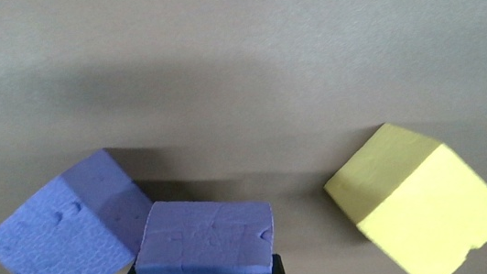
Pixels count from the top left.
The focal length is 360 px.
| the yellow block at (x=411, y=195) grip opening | 80 millimeters. |
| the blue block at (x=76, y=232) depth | 184 millimeters. |
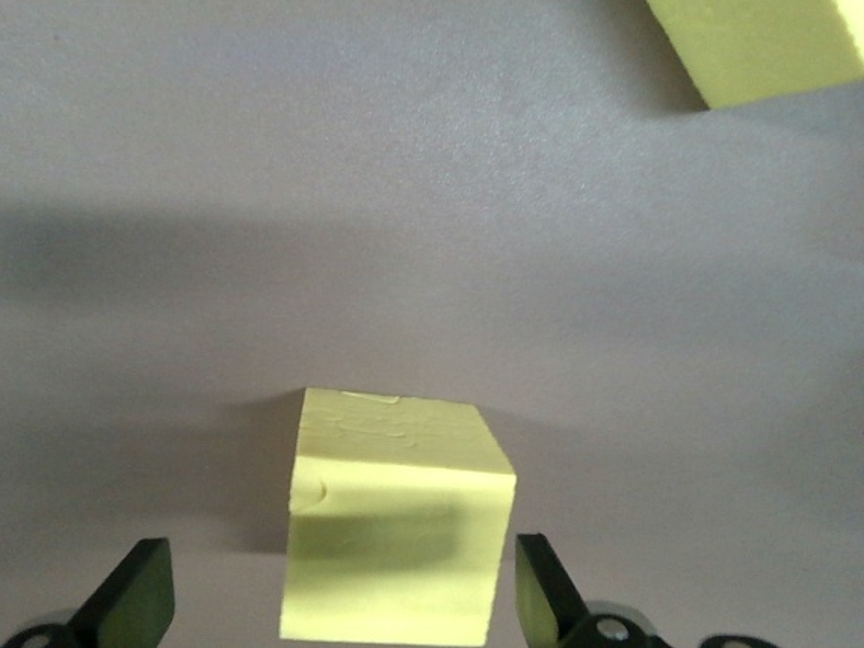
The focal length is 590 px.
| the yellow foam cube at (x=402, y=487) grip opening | 61 millimeters. |
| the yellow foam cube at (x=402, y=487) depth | 162 millimeters. |
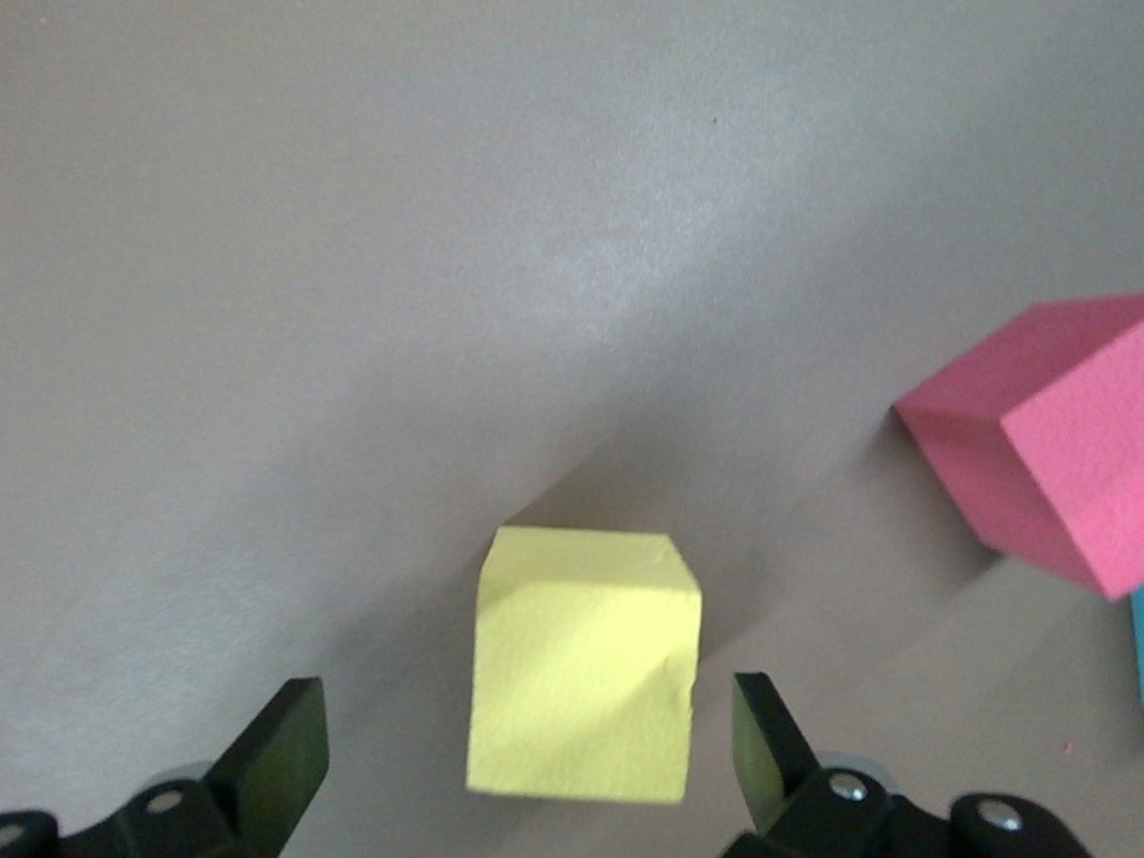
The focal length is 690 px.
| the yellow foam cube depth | 176 millimeters. |
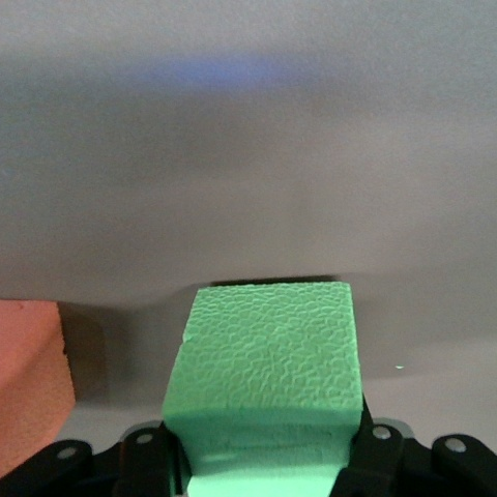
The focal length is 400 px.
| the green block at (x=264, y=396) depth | 112 millimeters. |
